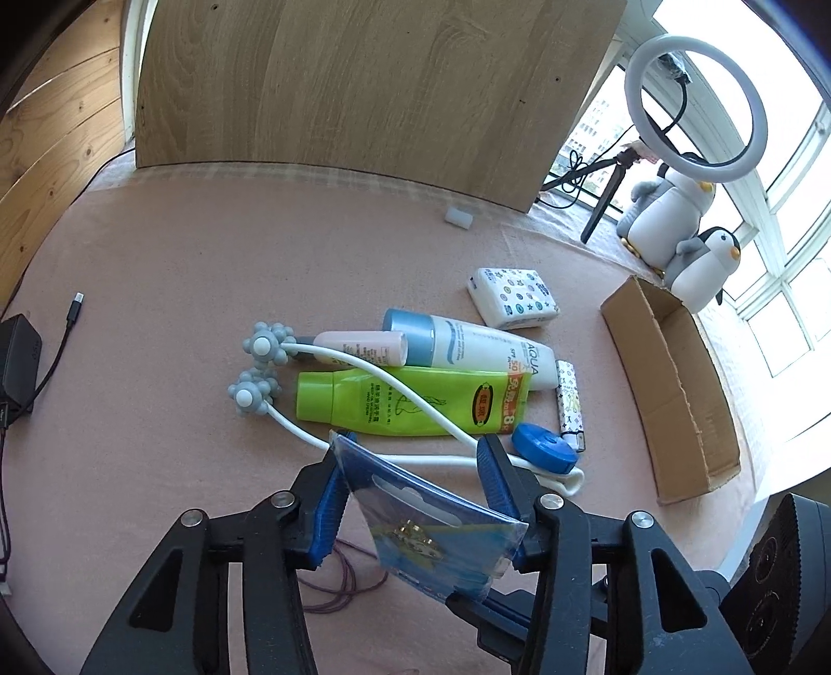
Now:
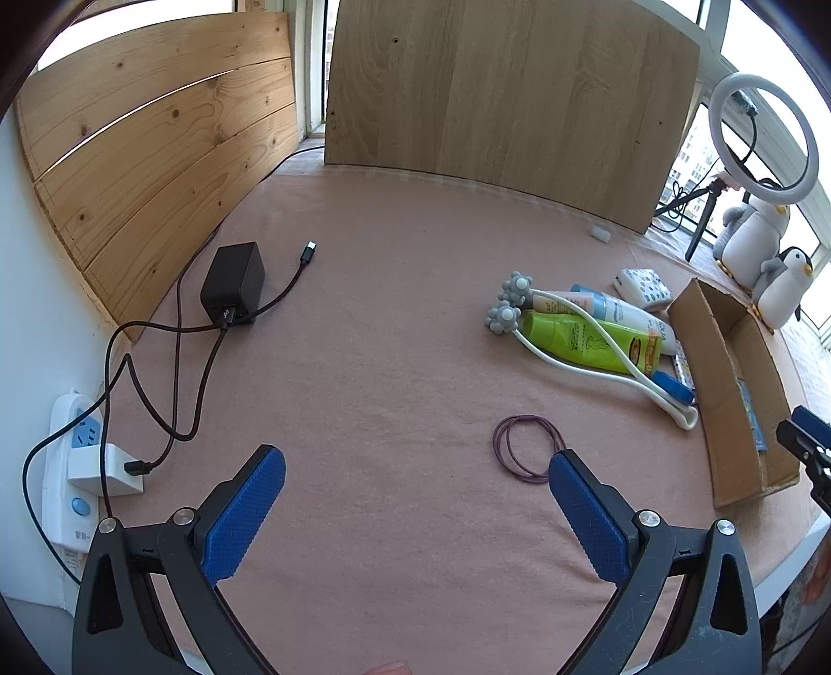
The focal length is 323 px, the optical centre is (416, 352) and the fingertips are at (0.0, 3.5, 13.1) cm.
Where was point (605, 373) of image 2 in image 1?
[419, 453]
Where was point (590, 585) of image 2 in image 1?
out of view
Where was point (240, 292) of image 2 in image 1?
[4, 384]
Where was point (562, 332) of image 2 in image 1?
[348, 399]
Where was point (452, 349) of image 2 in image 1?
[199, 437]
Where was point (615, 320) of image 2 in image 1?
[449, 361]
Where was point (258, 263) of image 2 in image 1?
[27, 337]
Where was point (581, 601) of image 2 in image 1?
out of view
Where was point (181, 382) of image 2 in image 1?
out of view
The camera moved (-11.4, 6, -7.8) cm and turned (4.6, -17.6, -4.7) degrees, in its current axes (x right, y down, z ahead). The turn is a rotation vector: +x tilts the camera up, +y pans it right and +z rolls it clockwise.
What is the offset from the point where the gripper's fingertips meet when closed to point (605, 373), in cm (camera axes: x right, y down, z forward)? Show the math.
In image 1: (419, 453)
Lens distortion: noticeable, but triangulation still works here
Corrected for the turn = (419, 453) rotated by (-4.6, 17.6, 4.7) degrees = (513, 492)
Disparity in y = 492 - 373 = 119 px
Pixels from centre = 492 - 352 = 140 px
Depth = (focal length * move down - pixels from centre * move ahead) / disparity = (323 * 6 - 140 * (-7.8)) / 119 = (1938 - (-1092)) / 119 = 3030 / 119 = 25.5 cm
Right of the camera ≈ 17.1 cm
Down from the camera ≈ 1.9 cm
Offset = (right, down, depth) - fingertips = (17.1, 1.9, 25.5) - (0.0, 3.5, 13.1) = (17.1, -1.6, 12.4) cm
Between the fingers? no
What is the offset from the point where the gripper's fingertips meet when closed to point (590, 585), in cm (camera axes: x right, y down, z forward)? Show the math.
In image 1: out of view, so can't triangulate
Depth ≈ 16.5 cm
Right of the camera ≈ 12.9 cm
Down from the camera ≈ 17.3 cm
Offset = (right, down, depth) - fingertips = (12.9, 17.3, 16.5) - (0.0, 3.5, 13.1) = (12.9, 13.8, 3.4) cm
Between the fingers? no
